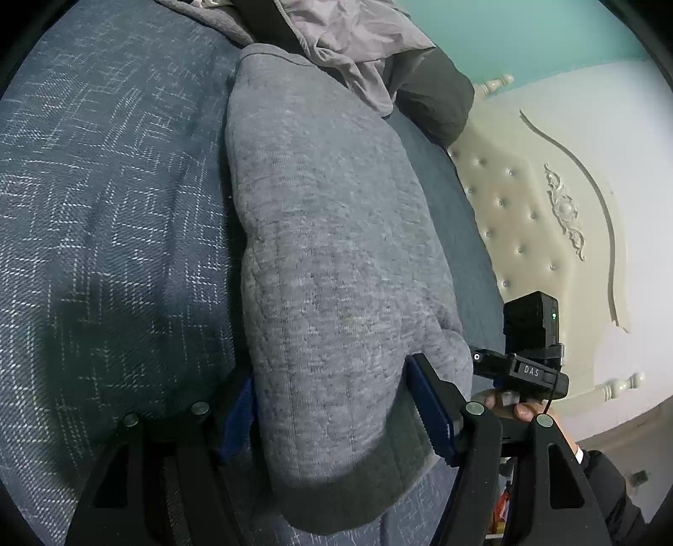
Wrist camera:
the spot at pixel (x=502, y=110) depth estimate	71 cm
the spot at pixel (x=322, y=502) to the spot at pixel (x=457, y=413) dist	6 cm
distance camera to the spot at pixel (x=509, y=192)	73 cm
